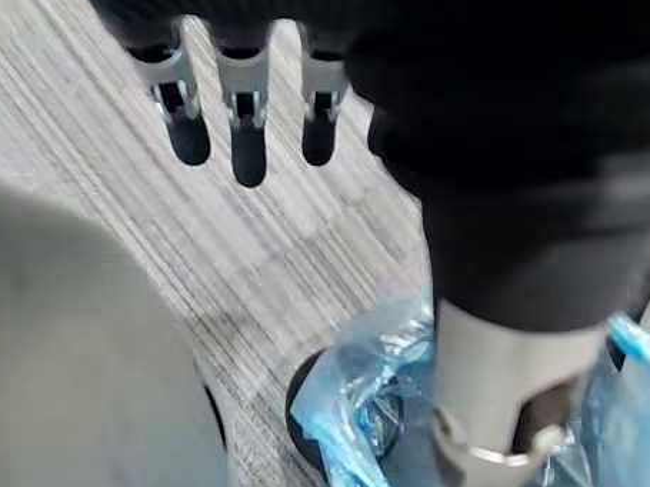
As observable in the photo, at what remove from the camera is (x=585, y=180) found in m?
0.046

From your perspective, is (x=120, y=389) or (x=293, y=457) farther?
(x=293, y=457)

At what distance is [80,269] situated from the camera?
0.435ft

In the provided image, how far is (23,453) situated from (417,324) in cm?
29.6

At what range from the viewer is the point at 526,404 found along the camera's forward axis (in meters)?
0.069

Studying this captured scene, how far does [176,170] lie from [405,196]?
35.2cm

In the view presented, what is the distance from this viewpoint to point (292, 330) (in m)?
0.574

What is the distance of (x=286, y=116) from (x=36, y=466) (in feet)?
1.930

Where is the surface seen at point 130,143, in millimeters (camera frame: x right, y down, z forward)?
(-256, -132, 555)

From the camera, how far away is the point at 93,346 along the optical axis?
165mm

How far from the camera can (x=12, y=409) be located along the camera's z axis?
131 mm

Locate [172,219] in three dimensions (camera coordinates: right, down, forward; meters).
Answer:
(-0.199, -0.032, 0.549)

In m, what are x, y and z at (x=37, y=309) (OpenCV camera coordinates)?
(-0.088, 0.020, 0.126)

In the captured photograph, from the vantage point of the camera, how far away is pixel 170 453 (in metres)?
0.178

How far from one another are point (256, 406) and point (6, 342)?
43.1 cm

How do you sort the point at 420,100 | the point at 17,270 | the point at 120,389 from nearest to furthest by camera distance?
the point at 420,100 → the point at 17,270 → the point at 120,389

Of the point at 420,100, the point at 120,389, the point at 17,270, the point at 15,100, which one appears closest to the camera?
the point at 420,100

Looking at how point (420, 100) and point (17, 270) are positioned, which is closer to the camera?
point (420, 100)

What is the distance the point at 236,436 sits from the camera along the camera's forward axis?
1.697 feet

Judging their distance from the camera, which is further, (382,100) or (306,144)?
(306,144)

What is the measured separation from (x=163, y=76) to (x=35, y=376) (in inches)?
4.30

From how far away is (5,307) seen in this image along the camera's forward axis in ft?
0.481

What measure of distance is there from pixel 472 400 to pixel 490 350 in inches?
0.49
